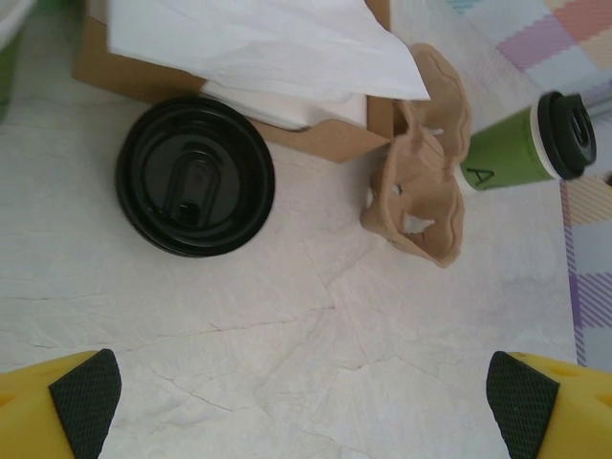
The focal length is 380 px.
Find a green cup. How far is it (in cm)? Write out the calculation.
Pixel: (545, 142)
Endpoints: (520, 110), (529, 182)
Apparent size = √((529 - 520)² + (182 - 110)²) = 73 px
Physical size ≈ 7.1 cm
Distance = focal length · physical size / apparent size = 380 · 7.1 / 73 = 37.0 cm
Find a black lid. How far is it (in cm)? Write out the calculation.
Pixel: (196, 171)
Endpoints: (125, 142), (268, 214)
Apparent size = √((268 - 125)² + (214 - 142)²) = 160 px
Physical size ≈ 8.8 cm
Distance = focal length · physical size / apparent size = 380 · 8.8 / 160 = 20.9 cm
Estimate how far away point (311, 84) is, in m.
0.221
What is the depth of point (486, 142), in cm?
39.3
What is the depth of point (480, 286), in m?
0.427
